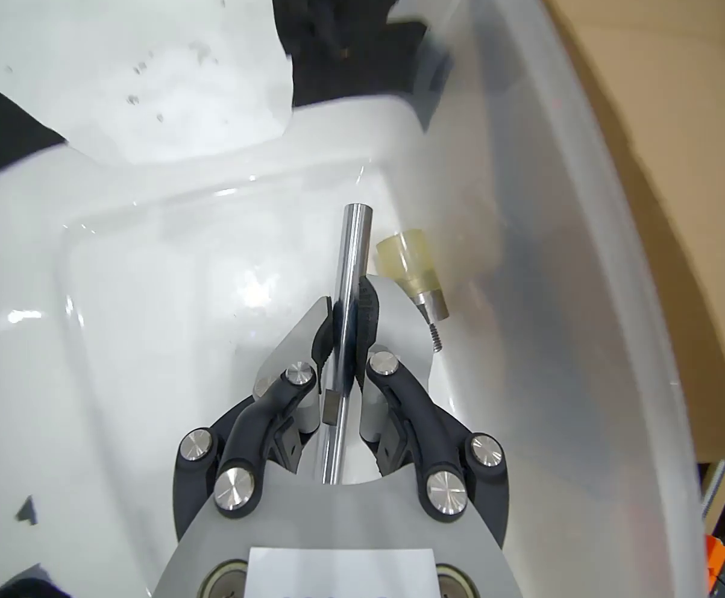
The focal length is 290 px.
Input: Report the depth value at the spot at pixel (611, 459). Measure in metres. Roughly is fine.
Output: About 0.18 m from the camera.
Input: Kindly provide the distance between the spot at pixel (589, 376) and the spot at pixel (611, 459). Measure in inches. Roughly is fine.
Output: About 2 in, straight-line.
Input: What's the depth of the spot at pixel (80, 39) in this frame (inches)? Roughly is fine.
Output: That's 6 in.
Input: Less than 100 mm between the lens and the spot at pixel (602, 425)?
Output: no
